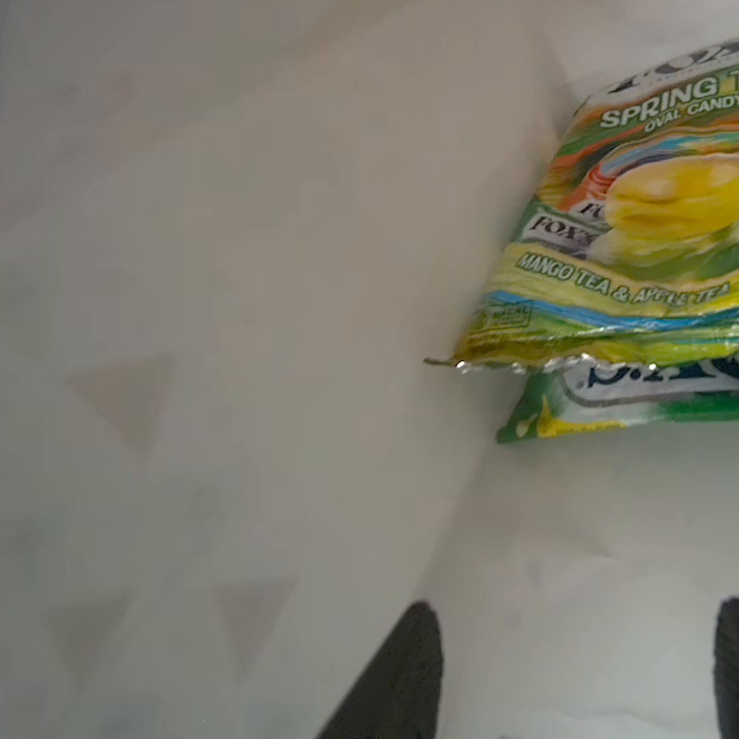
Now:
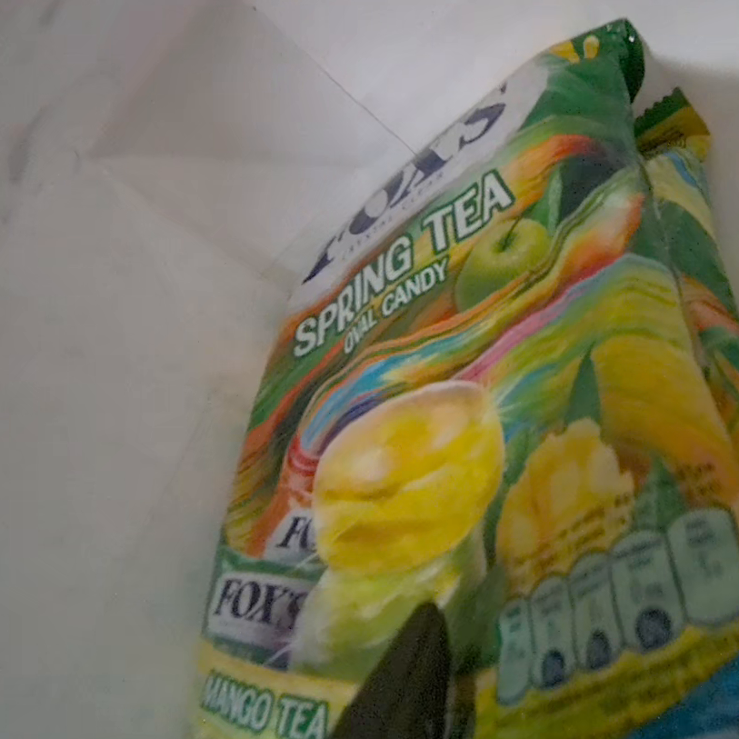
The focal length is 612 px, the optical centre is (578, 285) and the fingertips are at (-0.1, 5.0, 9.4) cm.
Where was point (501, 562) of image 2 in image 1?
out of view
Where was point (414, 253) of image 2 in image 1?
[719, 87]
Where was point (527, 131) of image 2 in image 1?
out of view
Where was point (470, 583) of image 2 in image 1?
[728, 243]
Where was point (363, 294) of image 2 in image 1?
[669, 102]
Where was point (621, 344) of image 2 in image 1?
out of view
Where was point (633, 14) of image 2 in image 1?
out of view
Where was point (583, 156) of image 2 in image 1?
out of view
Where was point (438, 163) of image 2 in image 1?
out of view
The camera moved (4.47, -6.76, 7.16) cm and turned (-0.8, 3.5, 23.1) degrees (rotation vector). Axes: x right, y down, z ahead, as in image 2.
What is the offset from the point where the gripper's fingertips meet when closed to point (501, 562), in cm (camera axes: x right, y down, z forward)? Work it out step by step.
Same point in image 1: out of view, so can't triangulate
Depth by eye ~ 8.6 cm
Right of the camera ~ -1.1 cm
Down from the camera ~ 3.7 cm
From the fingertips = (right, down, depth) - fingertips = (-1.1, 3.7, 8.6) - (-0.1, 5.0, 9.4) = (-1.0, -1.3, -0.8) cm
Would the fingertips close on that exact spot? maybe
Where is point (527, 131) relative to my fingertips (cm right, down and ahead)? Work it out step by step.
Same point in image 1: out of view, so can't triangulate
Depth by eye ~ 13.0 cm
Right of the camera ~ -1.1 cm
Down from the camera ~ -3.1 cm
From the fingertips = (right, down, depth) - fingertips = (-1.1, -3.1, 13.0) - (-0.1, 5.0, 9.4) = (-1.0, -8.1, 3.6) cm
Would the fingertips close on that exact spot? no
